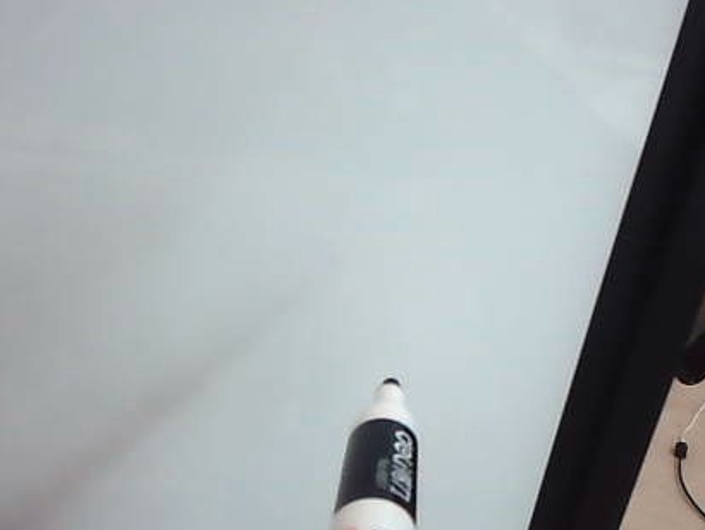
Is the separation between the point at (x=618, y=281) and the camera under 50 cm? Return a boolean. True
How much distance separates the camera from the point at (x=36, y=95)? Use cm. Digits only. 29.0
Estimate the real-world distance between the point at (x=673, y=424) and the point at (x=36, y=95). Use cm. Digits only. 179.2
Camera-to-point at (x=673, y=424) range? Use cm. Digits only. 179.3
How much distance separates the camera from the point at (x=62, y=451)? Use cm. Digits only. 35.2
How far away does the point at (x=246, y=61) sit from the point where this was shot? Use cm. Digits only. 28.0
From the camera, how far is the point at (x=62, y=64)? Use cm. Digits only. 28.5
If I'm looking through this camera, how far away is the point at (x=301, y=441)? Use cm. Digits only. 34.4
